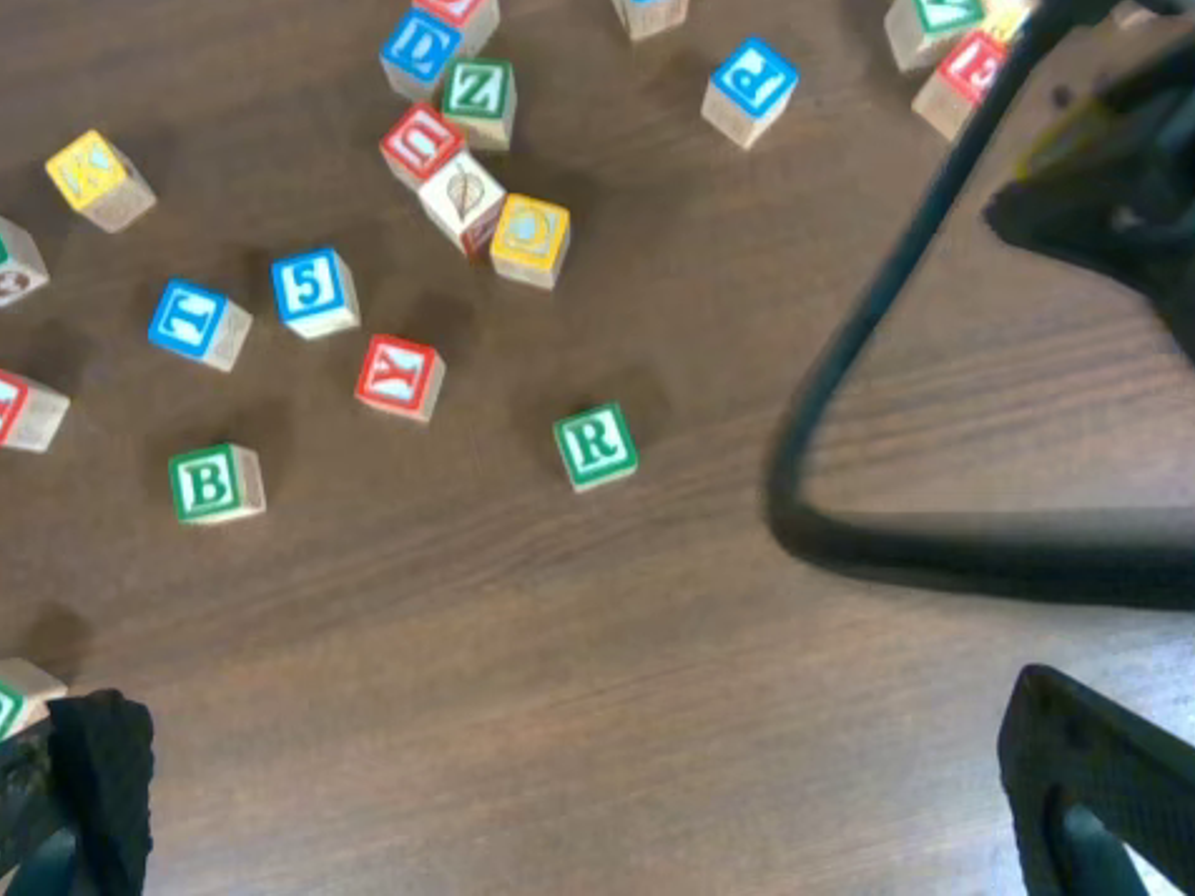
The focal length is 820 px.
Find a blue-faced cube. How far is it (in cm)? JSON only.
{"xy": [202, 322], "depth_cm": 37.4}
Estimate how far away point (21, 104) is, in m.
0.428
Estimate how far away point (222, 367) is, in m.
0.397
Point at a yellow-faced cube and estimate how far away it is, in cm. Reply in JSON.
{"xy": [530, 247], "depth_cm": 37.1}
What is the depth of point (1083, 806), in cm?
8.1
